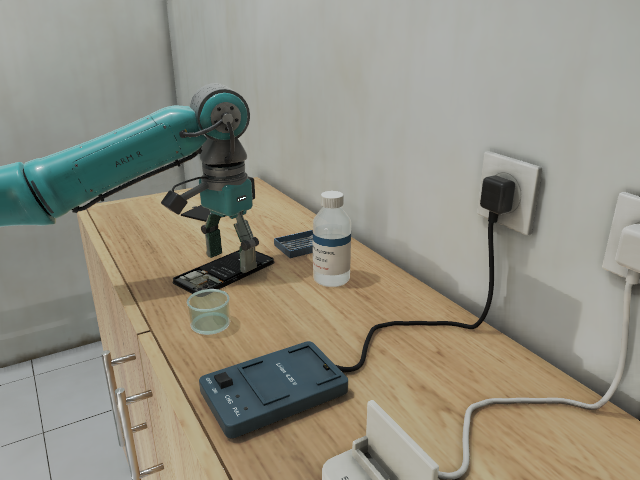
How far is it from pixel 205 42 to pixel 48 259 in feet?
2.939

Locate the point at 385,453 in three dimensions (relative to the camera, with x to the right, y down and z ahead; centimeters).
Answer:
(5.8, 18.9, 48.8)

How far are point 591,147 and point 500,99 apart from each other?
132 mm

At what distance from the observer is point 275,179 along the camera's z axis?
1.271 m

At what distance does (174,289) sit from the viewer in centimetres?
83.9

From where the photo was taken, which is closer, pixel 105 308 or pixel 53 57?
pixel 105 308

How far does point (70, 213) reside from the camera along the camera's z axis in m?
1.794

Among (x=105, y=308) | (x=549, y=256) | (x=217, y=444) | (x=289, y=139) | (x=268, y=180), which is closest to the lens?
(x=217, y=444)

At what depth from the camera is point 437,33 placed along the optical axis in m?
0.723

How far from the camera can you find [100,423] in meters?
1.618

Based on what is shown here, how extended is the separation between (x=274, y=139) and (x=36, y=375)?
1226mm

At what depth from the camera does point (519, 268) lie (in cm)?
68.4

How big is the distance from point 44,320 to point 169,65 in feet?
3.141

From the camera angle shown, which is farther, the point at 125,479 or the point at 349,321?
the point at 125,479

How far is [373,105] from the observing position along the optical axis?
88.0 centimetres

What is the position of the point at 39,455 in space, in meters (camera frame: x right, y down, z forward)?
(-0.767, 0.589, 1.506)

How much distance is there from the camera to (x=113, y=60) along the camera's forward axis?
5.569ft

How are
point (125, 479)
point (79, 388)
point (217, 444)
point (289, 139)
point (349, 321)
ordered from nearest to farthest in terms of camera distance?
1. point (217, 444)
2. point (349, 321)
3. point (289, 139)
4. point (125, 479)
5. point (79, 388)

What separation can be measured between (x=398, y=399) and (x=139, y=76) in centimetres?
149.2

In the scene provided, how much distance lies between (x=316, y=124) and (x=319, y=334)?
0.474 metres

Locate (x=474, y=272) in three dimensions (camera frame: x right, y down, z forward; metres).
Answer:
(0.212, 0.045, 0.756)

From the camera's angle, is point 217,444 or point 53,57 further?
point 53,57

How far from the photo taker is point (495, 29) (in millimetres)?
641
